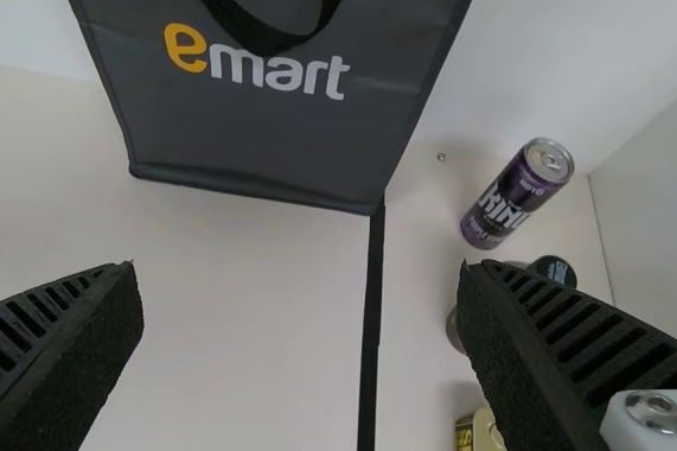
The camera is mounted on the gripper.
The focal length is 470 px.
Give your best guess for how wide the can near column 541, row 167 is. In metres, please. 0.053
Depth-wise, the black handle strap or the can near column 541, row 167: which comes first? black handle strap
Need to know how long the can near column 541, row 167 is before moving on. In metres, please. 0.156
